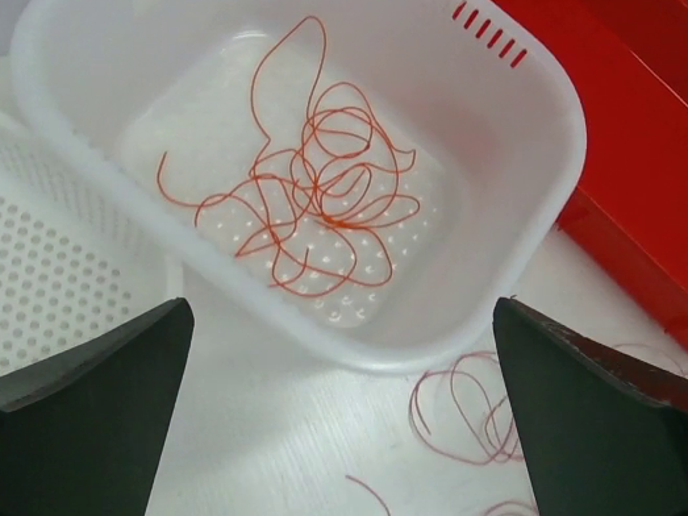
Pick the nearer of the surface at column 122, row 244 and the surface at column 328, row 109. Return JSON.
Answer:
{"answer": "surface at column 122, row 244"}
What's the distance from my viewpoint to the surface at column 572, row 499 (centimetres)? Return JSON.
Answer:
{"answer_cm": 10.0}
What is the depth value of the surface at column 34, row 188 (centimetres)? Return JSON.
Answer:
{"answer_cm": 40.3}
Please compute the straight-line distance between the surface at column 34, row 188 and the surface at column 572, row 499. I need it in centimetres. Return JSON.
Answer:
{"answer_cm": 43.1}
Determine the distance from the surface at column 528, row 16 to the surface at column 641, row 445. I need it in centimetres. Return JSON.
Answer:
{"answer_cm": 61.7}
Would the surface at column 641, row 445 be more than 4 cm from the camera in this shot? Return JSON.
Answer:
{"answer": true}
